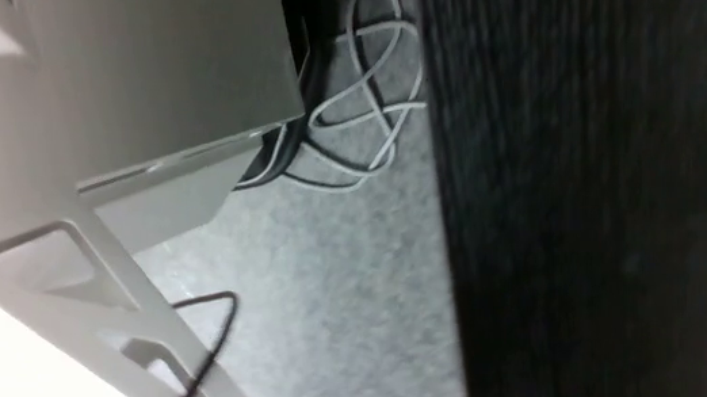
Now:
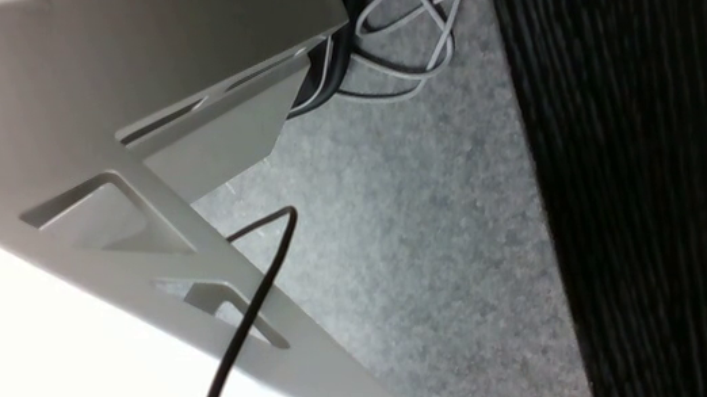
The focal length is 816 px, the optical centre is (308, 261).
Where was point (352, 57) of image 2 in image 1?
[302, 145]
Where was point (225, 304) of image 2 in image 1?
[158, 361]
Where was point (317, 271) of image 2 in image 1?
[238, 340]
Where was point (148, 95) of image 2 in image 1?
[112, 155]
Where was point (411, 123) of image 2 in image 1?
[347, 215]
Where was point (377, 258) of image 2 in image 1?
[297, 336]
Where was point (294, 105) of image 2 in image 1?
[242, 179]
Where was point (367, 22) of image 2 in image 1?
[321, 116]
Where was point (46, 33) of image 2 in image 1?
[31, 86]
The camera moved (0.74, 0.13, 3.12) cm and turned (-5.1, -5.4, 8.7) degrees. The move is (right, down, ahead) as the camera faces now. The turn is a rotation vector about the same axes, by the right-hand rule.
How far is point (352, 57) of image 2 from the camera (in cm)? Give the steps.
Same point in image 1: (302, 145)
Lens distortion: small
Without the rotation = (302, 145) rotated by (5.1, 5.4, -8.7) degrees = (356, 66)
Disparity in y = 66 - 57 = 9 px, too small to triangulate
Depth by eye ≈ 91.1 cm
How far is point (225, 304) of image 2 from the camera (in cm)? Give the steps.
Same point in image 1: (158, 361)
Lens distortion: small
Without the rotation = (158, 361) rotated by (5.1, 5.4, -8.7) degrees = (248, 303)
Disparity in x = 248 - 225 = 23 px
Pixels from centre = 248 - 308 = -60 px
Depth = (focal length × move right - pixels from centre × move ahead) / disparity = (816 × 0.74 - (-60) × 3.12) / 23 = (603.84 - (-187.2)) / 23 = 791.04 / 23 = 34.4 cm
